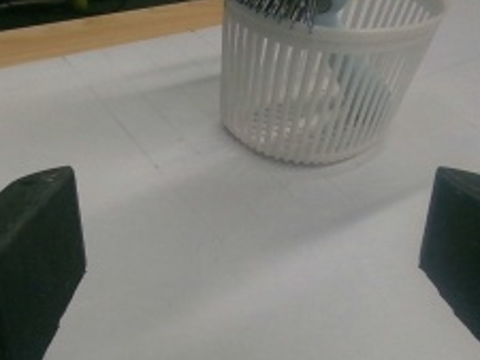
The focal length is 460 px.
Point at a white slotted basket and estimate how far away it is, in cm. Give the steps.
Location: (314, 82)
Edge pixels: (222, 67), (417, 67)
Apparent size = 417 - 222 = 195 px
True size ≈ 11.6 cm
Distance = focal length × true size / apparent size = 460 × 11.6 / 195 = 27.4 cm
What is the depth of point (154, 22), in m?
0.463
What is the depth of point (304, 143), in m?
0.286
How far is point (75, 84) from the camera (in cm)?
34.0
